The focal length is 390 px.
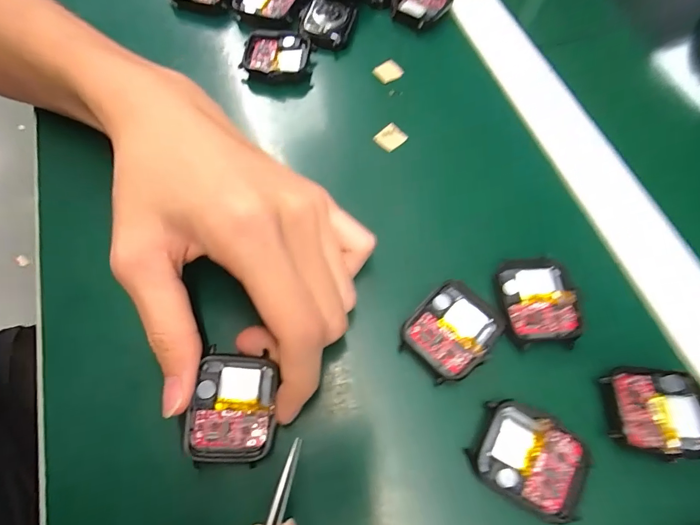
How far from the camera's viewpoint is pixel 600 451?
0.594ft

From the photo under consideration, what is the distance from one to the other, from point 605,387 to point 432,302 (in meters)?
0.09

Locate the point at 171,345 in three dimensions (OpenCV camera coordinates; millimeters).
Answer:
(-73, 34, 161)

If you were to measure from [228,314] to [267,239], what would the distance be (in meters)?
0.07

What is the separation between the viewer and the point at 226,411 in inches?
6.69

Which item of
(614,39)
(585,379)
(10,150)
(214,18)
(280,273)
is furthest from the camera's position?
(614,39)

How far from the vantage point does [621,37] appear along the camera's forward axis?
1.65 meters

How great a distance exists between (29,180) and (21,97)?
3.713 feet

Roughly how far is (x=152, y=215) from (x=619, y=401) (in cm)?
22.2

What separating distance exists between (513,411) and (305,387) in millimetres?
95

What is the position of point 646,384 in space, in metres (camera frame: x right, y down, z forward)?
(0.138, 0.057, 0.184)

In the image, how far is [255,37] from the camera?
27.1 centimetres

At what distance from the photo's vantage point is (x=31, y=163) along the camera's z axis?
1.14m

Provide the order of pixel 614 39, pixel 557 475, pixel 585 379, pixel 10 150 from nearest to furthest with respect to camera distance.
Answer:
pixel 557 475 < pixel 585 379 < pixel 10 150 < pixel 614 39

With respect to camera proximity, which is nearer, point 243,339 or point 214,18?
point 243,339

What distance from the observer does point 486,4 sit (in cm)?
30.8

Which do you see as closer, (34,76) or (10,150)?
(34,76)

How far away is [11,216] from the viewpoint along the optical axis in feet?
3.45

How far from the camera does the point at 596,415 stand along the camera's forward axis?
0.19 metres

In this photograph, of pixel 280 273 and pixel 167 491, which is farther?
pixel 167 491

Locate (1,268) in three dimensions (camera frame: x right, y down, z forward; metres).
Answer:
(-0.883, 0.016, 0.996)

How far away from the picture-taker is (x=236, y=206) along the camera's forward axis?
5.62 inches

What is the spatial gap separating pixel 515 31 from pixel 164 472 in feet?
1.16
